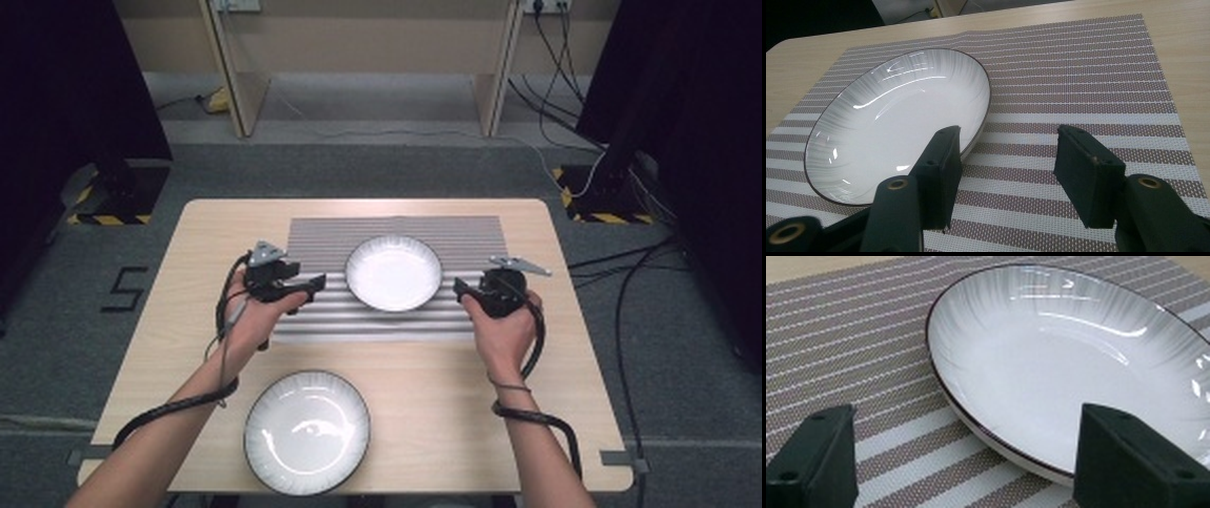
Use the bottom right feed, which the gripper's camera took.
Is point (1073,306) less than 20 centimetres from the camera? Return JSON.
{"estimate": false}
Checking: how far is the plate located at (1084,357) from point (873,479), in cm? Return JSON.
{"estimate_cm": 17.1}
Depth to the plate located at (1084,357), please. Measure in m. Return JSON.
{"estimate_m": 0.304}
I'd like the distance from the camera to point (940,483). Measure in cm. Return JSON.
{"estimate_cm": 21.0}
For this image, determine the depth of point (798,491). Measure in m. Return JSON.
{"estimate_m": 0.065}
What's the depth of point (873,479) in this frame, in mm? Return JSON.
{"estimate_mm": 202}
